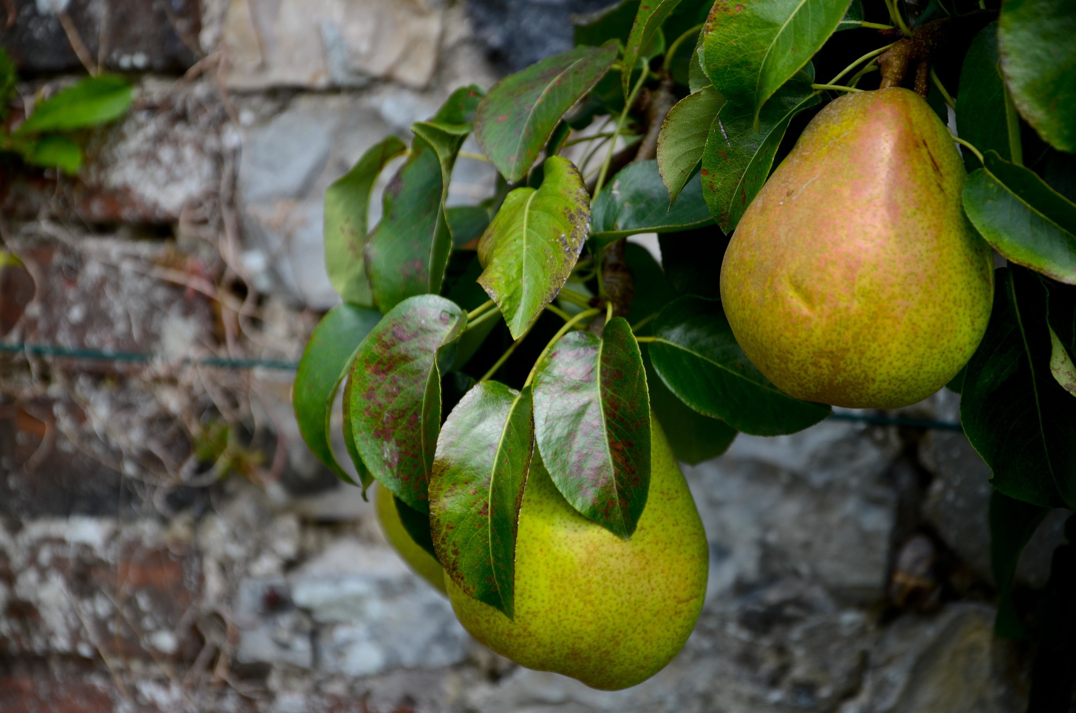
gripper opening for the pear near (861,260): 7.2 centimetres.
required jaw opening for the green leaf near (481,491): 2.8 centimetres.
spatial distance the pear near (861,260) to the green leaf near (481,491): 13.0 centimetres.
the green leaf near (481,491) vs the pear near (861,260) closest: The pear.
